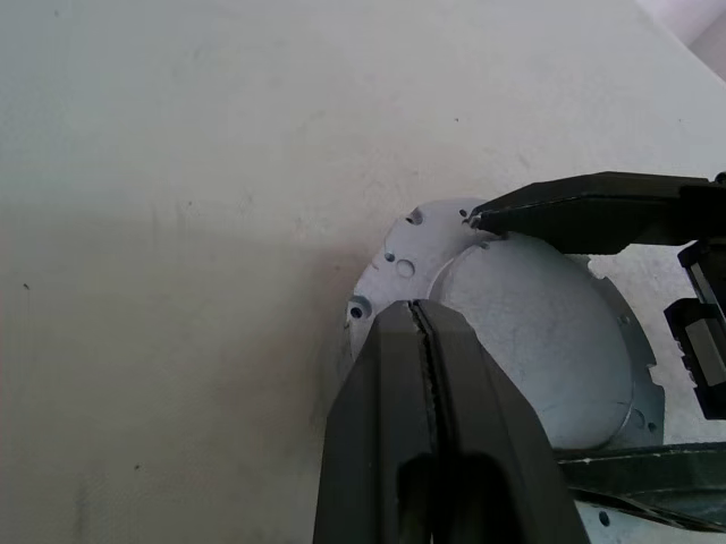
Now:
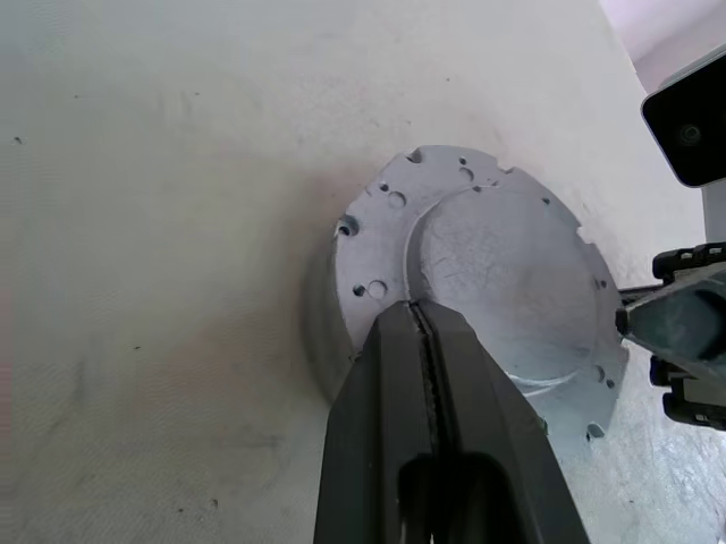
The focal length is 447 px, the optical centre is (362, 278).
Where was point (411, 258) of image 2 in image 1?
hidden
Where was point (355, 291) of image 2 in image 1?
hidden
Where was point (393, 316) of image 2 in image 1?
on the gripper
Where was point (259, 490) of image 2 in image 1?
out of view
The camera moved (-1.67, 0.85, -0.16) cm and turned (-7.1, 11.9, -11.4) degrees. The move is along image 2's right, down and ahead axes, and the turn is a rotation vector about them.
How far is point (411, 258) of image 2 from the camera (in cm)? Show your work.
In image 1: hidden, so can't triangulate
Depth ≈ 11.4 cm
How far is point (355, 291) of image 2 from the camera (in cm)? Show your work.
In image 1: hidden, so can't triangulate
Depth ≈ 10.7 cm
